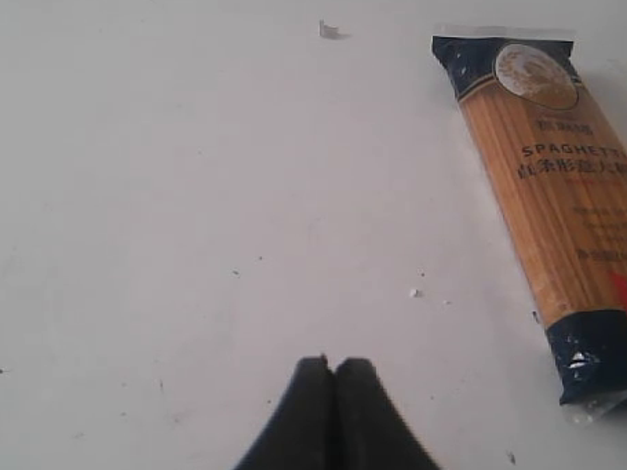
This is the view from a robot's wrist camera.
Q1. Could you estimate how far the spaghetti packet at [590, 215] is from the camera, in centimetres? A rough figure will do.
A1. 36 cm

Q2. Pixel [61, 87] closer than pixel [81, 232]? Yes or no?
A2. No

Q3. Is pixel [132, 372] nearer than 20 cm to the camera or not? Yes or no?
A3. No

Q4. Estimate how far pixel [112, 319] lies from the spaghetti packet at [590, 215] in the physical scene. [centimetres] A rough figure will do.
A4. 25 cm

